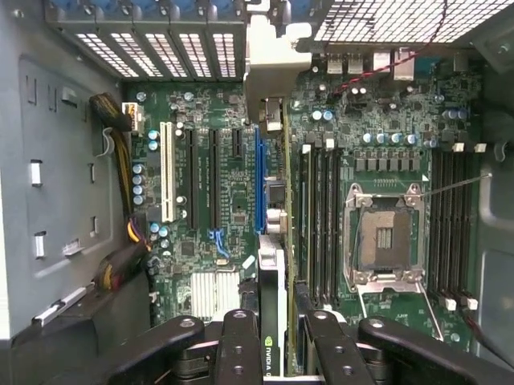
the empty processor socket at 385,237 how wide 7.6 centimetres
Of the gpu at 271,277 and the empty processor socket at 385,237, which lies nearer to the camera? the gpu
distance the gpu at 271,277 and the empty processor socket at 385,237 19.6 centimetres
